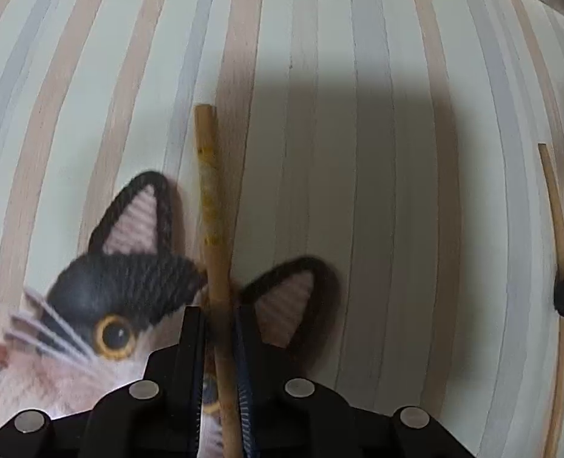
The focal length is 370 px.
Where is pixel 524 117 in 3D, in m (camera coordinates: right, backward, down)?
(0.129, -0.158, -0.055)

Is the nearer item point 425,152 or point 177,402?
point 177,402

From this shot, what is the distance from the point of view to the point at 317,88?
143 millimetres

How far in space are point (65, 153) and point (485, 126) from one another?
0.602ft

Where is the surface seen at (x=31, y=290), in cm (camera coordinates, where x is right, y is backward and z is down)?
(-9.3, -11.5, 2.4)

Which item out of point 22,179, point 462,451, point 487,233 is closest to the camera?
point 462,451

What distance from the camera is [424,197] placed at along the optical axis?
5.54 inches

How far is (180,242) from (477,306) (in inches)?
4.74

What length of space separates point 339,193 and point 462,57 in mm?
104

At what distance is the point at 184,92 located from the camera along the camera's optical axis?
136 millimetres

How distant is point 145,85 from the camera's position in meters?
0.134

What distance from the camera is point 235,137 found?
13.5cm

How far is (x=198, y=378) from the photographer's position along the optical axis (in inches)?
3.12

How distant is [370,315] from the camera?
0.130 m

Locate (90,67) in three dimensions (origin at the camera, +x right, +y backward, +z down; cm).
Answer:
(-7.9, -13.3, -7.0)

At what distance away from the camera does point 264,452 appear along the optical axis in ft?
0.213

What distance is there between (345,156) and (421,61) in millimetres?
66

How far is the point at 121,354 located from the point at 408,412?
0.095 m

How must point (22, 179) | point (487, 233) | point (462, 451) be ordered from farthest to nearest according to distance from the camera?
point (487, 233)
point (22, 179)
point (462, 451)

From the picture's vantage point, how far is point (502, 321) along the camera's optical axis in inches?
5.41

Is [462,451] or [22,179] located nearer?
[462,451]

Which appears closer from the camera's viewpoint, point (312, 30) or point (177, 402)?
point (177, 402)

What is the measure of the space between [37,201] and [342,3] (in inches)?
6.38
